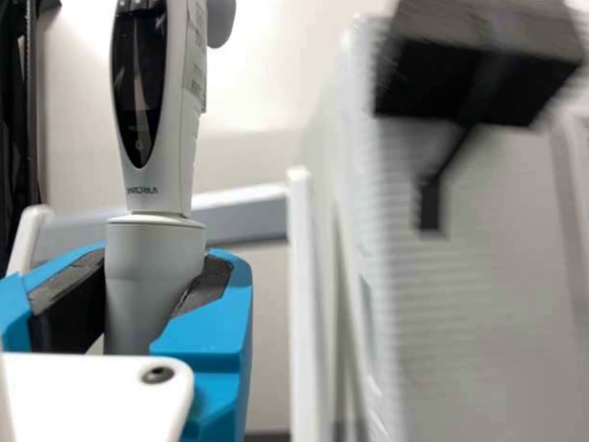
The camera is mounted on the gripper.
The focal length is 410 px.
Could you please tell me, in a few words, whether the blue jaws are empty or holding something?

Holding something

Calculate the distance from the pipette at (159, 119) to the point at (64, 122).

1355 mm

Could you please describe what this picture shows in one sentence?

A gripper with blue parts holds a white and grey handheld device with a dark glossy panel, while a blurry black block sits in front of a pale ridged surface on the right.

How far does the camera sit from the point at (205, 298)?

97 mm

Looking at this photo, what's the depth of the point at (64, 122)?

1264 mm

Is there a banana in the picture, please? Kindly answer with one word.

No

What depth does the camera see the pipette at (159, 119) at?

109 mm

